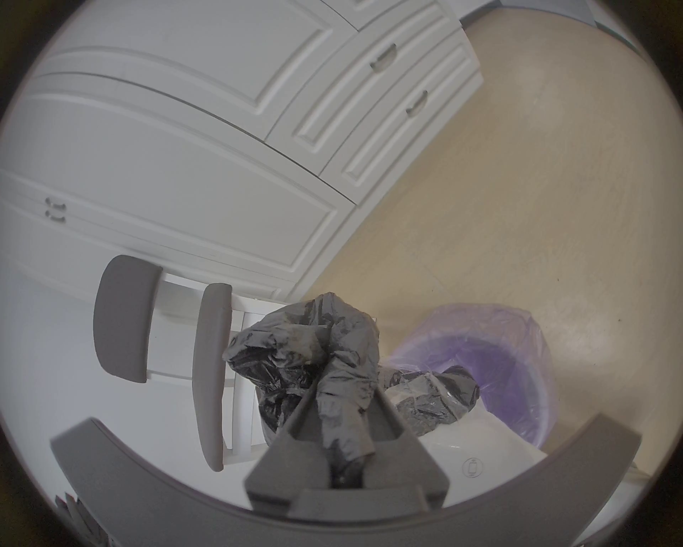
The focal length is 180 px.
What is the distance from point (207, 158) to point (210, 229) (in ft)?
0.677

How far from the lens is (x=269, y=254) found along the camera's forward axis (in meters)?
0.627

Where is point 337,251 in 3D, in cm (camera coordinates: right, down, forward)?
(-1.6, -9.5, 76.6)

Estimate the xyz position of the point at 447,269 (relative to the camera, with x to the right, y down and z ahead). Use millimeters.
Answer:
(279, -11, 444)

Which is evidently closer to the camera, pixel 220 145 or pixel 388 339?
pixel 220 145

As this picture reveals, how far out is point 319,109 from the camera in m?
0.374

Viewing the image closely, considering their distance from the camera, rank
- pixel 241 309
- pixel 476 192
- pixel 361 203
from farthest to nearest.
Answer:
pixel 361 203
pixel 476 192
pixel 241 309

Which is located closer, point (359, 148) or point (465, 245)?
point (465, 245)

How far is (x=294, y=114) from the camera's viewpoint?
0.364 metres

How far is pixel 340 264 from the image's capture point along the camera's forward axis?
74.5cm

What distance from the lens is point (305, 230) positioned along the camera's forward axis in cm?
62.4

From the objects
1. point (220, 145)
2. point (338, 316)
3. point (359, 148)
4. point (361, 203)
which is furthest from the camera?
point (361, 203)

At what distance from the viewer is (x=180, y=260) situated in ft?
1.581

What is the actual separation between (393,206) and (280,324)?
2.099ft

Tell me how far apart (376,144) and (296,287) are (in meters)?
0.636

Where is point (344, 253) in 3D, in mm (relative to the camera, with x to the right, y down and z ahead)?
(12, -82, 746)

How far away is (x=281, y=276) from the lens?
719 millimetres

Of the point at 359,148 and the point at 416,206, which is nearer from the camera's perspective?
the point at 359,148

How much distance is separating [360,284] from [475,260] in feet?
1.214

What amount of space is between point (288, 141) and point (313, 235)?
32.5 cm

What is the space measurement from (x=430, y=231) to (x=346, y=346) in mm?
525

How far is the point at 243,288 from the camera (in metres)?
0.677

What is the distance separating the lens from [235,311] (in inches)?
11.51
